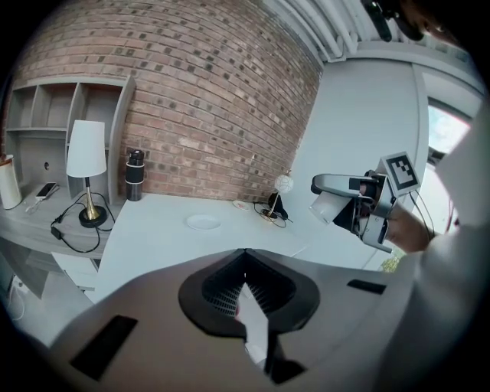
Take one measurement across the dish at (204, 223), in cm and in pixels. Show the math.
Physical span ~ 17.4 cm
Edge pixels: (186, 222), (220, 222)
Apparent span = 220 - 186 = 34 px
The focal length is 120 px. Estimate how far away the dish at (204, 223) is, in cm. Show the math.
Depth = focal length * physical span / apparent span = 120 * 17.4 / 34 = 61.4 cm
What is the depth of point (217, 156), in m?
0.737
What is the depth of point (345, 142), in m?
0.787
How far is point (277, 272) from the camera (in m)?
0.065
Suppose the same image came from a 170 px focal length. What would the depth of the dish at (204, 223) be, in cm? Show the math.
Depth = focal length * physical span / apparent span = 170 * 17.4 / 34 = 87.0 cm
